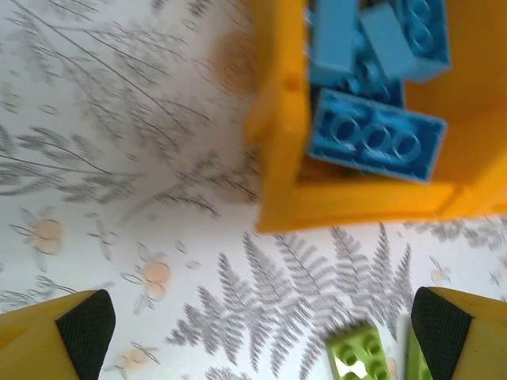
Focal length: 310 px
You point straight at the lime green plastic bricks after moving 60 mm right and 92 mm down.
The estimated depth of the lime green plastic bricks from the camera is 179 mm.
